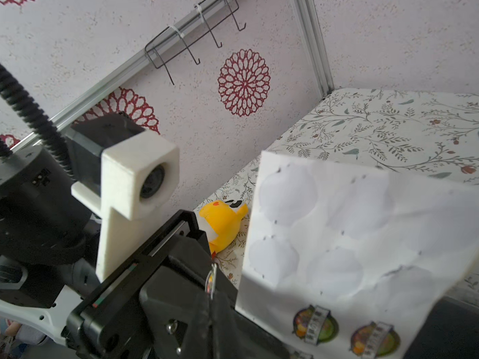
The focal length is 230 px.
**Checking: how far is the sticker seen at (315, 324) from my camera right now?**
It's roughly 10.7 cm from the lens.

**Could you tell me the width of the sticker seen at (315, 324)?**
Around 2.0 cm across.

